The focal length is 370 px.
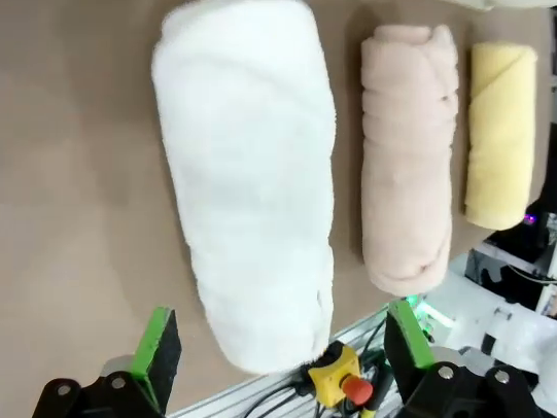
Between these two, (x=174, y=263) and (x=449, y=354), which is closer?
(x=449, y=354)

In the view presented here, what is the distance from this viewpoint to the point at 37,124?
165mm

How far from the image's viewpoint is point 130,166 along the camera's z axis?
20.1 centimetres

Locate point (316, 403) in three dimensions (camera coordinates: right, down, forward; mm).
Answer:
(69, 349, 609)

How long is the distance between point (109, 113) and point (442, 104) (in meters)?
0.217

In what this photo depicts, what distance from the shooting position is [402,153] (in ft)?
0.830

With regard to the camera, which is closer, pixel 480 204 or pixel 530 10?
pixel 480 204

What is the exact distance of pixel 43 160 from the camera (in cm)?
17.2

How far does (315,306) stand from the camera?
206 millimetres

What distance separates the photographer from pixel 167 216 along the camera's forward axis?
222 millimetres

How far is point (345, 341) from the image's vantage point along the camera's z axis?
0.603 m

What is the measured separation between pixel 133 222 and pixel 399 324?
160mm

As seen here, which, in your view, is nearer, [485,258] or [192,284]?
[192,284]

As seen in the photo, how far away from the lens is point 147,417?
77 millimetres

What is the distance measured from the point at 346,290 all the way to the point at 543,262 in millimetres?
1683

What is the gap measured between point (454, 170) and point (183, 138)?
33.2cm

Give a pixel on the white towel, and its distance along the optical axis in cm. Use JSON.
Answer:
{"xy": [246, 162], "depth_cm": 16.4}

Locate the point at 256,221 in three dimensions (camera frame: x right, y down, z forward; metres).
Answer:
(-0.010, 0.006, 0.176)
